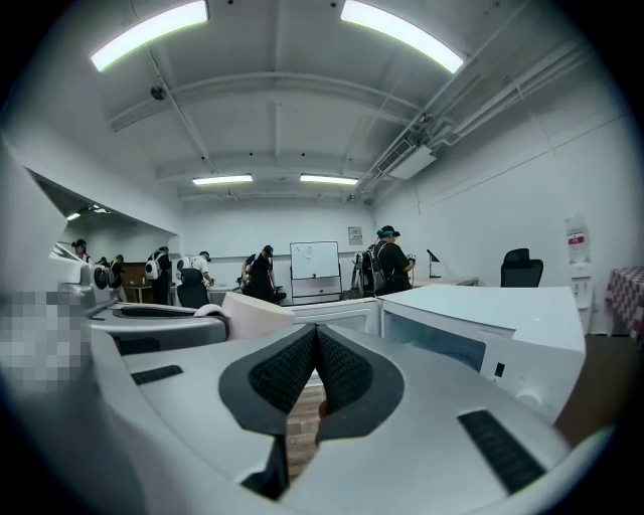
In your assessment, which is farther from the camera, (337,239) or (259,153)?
(337,239)

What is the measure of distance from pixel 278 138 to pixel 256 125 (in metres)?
0.443

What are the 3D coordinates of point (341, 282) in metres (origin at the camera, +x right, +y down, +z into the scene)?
(0.579, 0.793, 3.909)

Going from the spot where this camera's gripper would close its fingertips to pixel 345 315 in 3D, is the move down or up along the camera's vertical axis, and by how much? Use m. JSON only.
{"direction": "down", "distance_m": 0.113}

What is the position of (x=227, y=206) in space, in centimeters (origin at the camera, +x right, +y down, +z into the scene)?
(-248.2, -122.7, 367.5)

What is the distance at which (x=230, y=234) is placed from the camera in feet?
11.986

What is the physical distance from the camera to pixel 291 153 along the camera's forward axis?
279.1 cm

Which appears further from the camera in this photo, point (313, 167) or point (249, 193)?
point (249, 193)

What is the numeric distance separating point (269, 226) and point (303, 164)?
1.809 m

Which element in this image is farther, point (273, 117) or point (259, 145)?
point (259, 145)

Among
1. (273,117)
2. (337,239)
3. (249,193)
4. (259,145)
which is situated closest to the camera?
(273,117)

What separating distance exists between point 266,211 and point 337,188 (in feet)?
6.652

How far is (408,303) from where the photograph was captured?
0.318m

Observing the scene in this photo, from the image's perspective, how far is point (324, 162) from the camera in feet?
9.974

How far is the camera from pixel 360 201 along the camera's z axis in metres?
4.479

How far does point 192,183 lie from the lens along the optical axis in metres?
2.906

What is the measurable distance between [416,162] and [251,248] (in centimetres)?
412.4

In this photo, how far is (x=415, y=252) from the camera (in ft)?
9.807

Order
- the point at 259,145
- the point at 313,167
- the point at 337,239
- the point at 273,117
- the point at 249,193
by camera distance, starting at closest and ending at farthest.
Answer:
the point at 273,117, the point at 259,145, the point at 313,167, the point at 249,193, the point at 337,239

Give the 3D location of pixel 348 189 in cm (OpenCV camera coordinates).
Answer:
(80.7, -172.9, 399.8)

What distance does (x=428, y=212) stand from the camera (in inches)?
101.96

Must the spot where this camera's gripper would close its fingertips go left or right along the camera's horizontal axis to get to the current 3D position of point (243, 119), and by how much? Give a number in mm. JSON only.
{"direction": "left", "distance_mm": 1211}

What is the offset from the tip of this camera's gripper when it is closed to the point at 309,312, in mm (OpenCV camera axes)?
(-19, 100, 262)

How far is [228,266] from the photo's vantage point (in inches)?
140.80

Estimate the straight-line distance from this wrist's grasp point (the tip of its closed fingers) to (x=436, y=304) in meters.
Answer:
0.318

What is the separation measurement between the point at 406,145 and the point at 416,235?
1.832 m

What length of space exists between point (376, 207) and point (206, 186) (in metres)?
4.743
